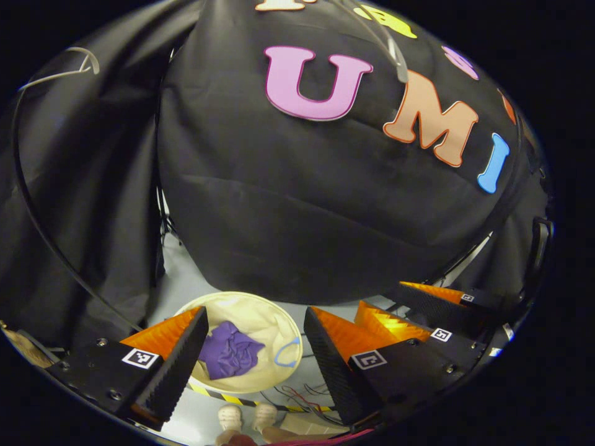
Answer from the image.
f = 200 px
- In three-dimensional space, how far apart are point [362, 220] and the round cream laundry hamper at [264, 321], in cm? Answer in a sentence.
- The distance from point [362, 220] to the round cream laundry hamper at [264, 321] is 49.3 centimeters.
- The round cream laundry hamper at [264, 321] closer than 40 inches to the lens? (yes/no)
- yes
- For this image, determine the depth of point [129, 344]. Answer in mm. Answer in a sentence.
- From where the picture was taken, point [129, 344] is about 62 millimeters away.
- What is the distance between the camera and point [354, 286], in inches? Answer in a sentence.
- Point [354, 286] is at a depth of 33.2 inches.
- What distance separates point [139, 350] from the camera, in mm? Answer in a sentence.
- Measured from the camera, point [139, 350] is 56 millimeters away.
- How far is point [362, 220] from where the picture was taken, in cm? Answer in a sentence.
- Measured from the camera, point [362, 220] is 69.1 centimeters away.
